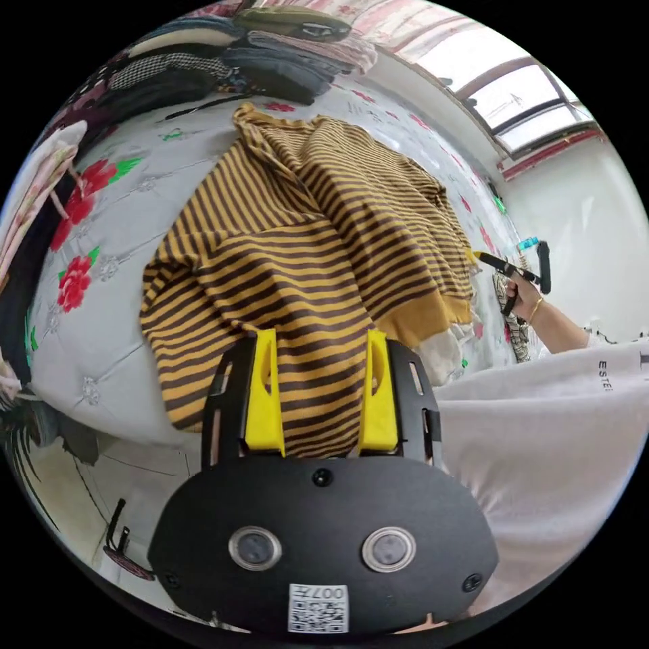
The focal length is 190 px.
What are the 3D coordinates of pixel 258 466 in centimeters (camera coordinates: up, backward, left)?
(-4.2, -4.7, 2.1)

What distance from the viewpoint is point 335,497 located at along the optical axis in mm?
41

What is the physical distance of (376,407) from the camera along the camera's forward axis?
2.88 inches

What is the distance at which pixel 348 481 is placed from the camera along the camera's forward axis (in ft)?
0.15

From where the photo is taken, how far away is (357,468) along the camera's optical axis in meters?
0.05

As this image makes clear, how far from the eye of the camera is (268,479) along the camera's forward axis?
0.146 feet

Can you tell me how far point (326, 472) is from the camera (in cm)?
4.8

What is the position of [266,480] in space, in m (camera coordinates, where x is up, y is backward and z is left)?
(-0.045, -0.044, 0.018)

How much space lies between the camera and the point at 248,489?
4.1 cm

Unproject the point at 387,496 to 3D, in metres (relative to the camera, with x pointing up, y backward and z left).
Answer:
(-0.048, -0.041, -0.017)

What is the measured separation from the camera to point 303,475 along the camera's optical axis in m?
0.05

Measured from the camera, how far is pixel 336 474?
4.7 centimetres
